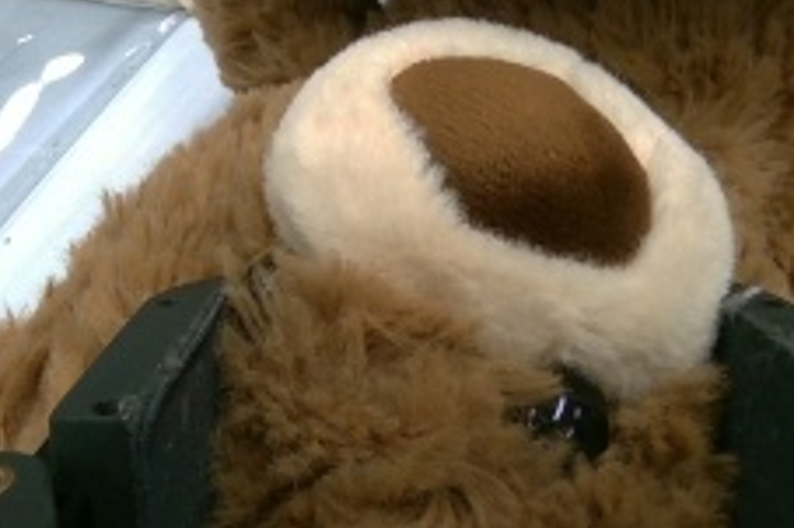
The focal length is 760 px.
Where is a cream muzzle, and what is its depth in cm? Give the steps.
Location: (505, 176)
Opposite edges: (305, 84), (718, 297)
Apparent size = sqrt((718 - 305)^2 + (297 - 84)^2) = 465 px
Physical size ≈ 5.8 cm
Distance from the camera = focal length * physical size / apparent size = 760 * 5.8 / 465 = 9.5 cm
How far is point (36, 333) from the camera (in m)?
0.101
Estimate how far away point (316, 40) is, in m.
0.176
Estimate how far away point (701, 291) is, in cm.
8.9
